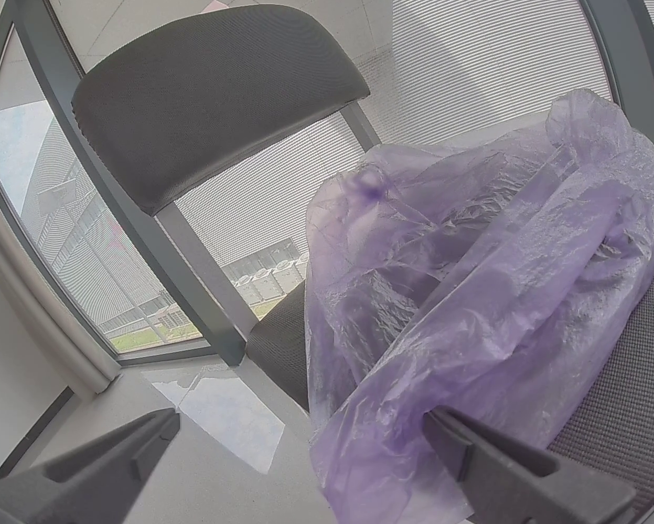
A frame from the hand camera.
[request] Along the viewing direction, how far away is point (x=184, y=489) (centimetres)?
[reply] 55.5
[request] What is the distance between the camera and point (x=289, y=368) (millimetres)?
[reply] 211
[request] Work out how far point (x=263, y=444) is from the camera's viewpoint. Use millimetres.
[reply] 622
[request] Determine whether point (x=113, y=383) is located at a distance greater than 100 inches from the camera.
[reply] no
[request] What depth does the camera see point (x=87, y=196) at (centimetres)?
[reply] 96.2
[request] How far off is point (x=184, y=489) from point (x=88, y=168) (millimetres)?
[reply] 1065
